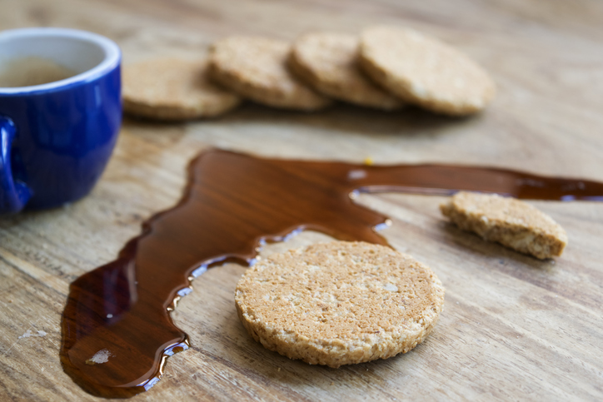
[request] Which one is less deep in the scene, the blurred background biscuit located at x=424, y=71 or the round oat biscuit located at x=340, y=303? Tell me briefly.
[reply] That would be the round oat biscuit.
[request] Which one is less deep in the scene, the point at x=189, y=344 or the point at x=87, y=203? Tell me briefly.
[reply] That would be the point at x=189, y=344.
[request] What is the distance between the camera and the broken biscuit piece? Tell me briefly.
[reply] Looks like 29.1 centimetres.
[request] How far apart are the round oat biscuit located at x=340, y=303 and the blurred background biscuit located at x=424, y=71 in real space, point to point? Tell me briefly.
[reply] Around 14.4 centimetres, point to point.
[request] In this picture, how far from the camera is the point at x=274, y=237? Tell me briefly.
[reply] Somewhere near 29.8 centimetres.
